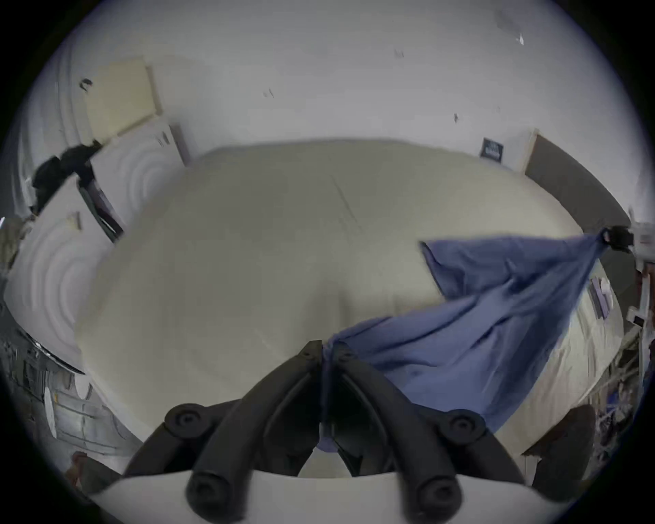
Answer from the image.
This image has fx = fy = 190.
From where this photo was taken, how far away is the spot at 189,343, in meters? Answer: 0.234 m.
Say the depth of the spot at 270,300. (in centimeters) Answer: 27.9 cm.
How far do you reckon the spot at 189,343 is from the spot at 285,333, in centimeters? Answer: 16.1 cm.
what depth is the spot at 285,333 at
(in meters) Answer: 0.248 m.
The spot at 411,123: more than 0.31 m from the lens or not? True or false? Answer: True.
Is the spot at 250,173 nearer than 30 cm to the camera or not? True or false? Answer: False.
